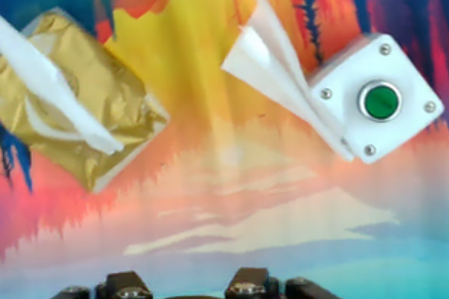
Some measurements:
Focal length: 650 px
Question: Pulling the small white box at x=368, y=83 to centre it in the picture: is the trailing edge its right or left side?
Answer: Right.

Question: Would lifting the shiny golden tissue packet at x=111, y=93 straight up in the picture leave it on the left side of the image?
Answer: Yes.

